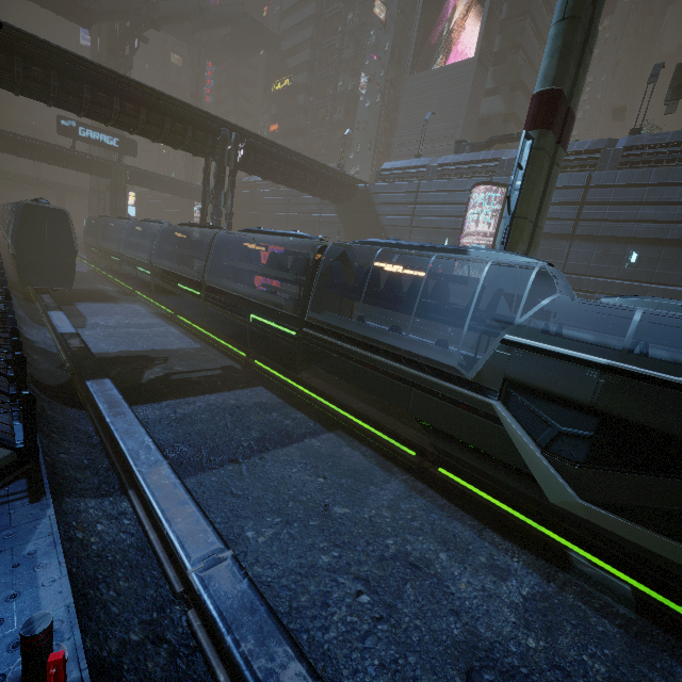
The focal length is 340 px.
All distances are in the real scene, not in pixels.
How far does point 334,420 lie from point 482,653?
24.7 feet

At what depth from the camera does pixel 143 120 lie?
2016 centimetres

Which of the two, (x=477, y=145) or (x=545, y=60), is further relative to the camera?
(x=477, y=145)

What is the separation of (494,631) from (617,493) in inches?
125

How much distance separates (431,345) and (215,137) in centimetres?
2314

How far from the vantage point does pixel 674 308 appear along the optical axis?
620 cm

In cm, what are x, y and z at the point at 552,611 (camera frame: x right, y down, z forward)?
(377, 482, 608)

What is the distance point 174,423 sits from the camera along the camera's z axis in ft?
33.2

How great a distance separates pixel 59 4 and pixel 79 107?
128ft

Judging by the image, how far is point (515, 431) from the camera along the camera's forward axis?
7.04 metres

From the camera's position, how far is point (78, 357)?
468 inches

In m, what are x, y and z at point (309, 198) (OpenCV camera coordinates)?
(-3.49, -15.81, 37.91)

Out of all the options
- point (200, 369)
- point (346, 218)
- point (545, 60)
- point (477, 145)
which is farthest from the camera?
point (346, 218)

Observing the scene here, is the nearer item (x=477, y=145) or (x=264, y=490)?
(x=264, y=490)

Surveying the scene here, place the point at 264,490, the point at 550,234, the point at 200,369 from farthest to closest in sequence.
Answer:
1. the point at 550,234
2. the point at 200,369
3. the point at 264,490

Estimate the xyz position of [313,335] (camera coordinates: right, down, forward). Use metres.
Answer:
(-0.93, -0.20, 11.61)

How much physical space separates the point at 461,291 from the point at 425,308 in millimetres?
18786

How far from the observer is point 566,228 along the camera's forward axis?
21.1 metres

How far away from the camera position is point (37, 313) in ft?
61.0

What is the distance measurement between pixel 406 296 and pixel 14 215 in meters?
30.0

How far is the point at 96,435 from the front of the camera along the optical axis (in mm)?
8836

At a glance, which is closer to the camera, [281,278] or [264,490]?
[264,490]

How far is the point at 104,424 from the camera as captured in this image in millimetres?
8406
